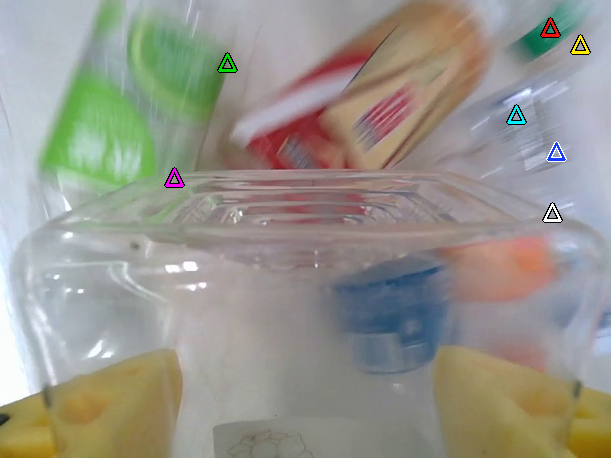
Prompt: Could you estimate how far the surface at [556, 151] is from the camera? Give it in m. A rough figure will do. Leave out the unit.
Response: 0.30

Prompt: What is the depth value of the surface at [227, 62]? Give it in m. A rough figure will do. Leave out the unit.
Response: 0.22

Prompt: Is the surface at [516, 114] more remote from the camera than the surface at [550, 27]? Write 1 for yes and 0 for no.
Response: 1

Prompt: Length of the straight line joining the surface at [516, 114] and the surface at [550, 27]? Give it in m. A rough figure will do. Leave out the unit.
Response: 0.06

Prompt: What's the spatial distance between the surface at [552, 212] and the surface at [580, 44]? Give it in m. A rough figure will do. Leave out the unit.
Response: 0.15

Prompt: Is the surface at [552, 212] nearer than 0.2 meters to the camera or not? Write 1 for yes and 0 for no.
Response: 0

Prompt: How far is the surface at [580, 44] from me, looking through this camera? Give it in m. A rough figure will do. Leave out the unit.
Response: 0.32

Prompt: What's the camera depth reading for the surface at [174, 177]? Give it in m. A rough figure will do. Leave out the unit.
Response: 0.15

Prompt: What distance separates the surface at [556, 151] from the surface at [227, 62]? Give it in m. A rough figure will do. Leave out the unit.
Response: 0.26

